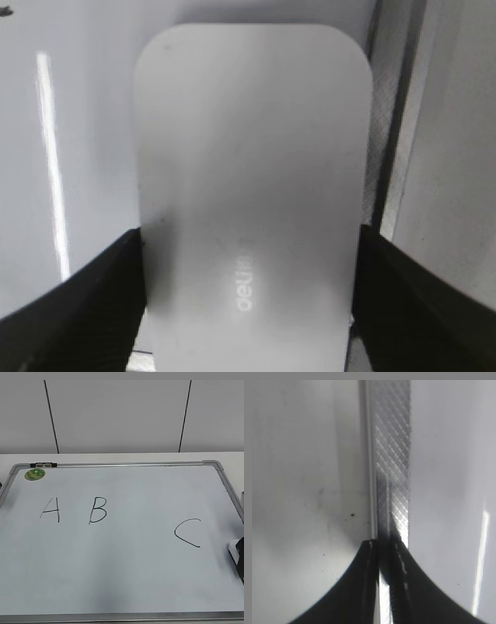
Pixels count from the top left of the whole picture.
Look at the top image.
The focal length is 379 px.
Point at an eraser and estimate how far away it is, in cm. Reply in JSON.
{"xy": [248, 171], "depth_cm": 10.0}
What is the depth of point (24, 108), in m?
0.157
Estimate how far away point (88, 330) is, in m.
0.080
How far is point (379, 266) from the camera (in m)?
0.094
